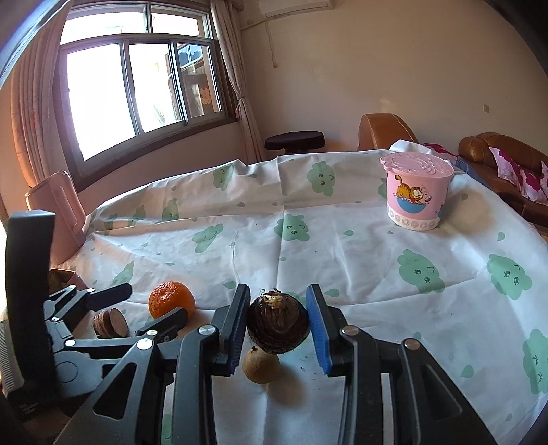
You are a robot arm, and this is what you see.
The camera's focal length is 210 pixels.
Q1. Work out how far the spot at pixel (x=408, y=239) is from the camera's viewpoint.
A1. Around 22.2 cm.

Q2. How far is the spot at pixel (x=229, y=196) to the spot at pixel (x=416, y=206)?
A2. Around 28.4 cm.

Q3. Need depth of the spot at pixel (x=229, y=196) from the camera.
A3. Around 34.6 cm.

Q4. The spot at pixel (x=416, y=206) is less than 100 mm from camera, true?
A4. No.

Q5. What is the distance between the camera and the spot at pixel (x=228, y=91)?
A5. Around 184.0 cm.

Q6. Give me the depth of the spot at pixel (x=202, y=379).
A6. Around 5.1 cm.

